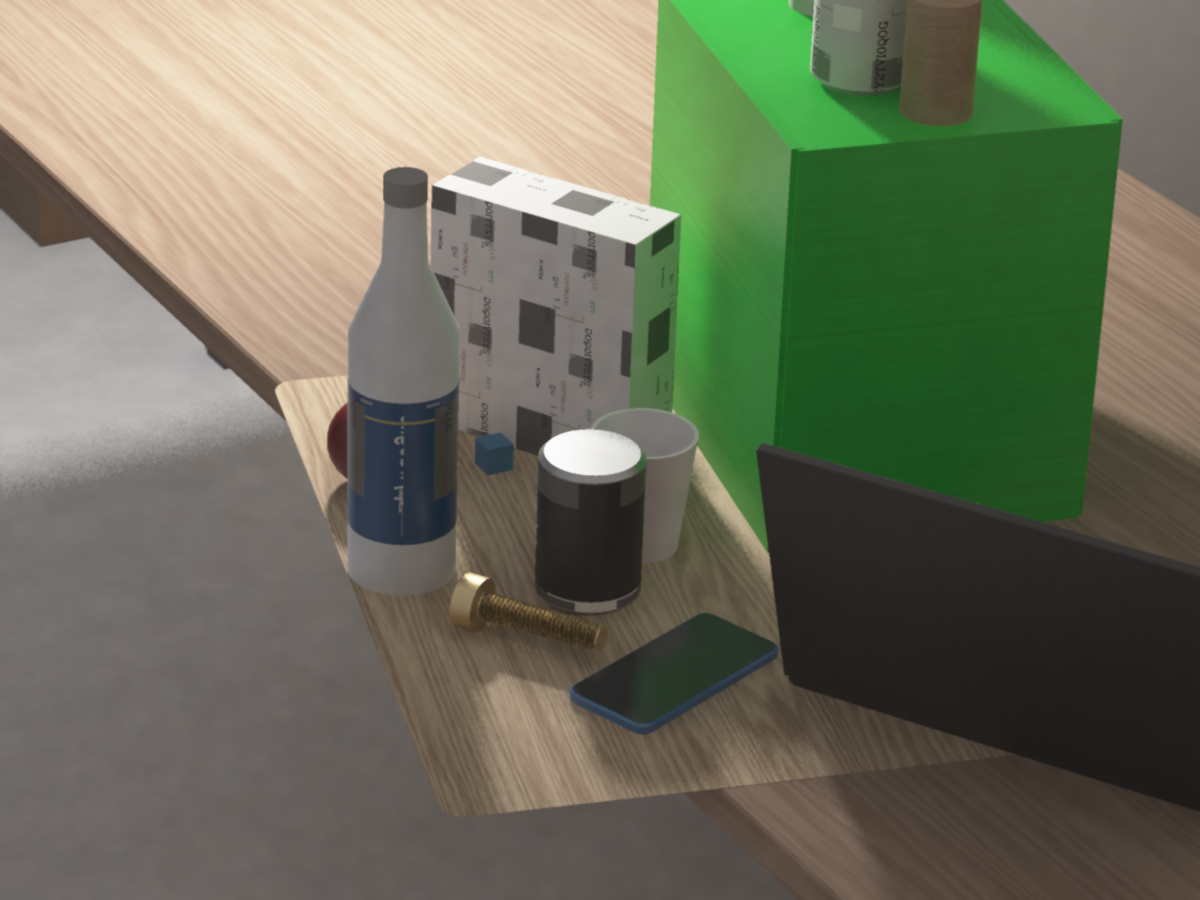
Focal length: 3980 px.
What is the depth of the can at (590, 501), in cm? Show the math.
Real size ≈ 12.6 cm
Endpoints: (586, 614), (593, 430)
Size in pixels = √((593 − 586)² + (614 − 430)²) = 184 px
Depth = focal length × real size ÷ size in pixels = 3980 × 12.6 ÷ 184 = 272.5 cm
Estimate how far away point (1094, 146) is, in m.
2.75
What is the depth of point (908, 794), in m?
2.56
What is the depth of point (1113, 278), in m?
3.25
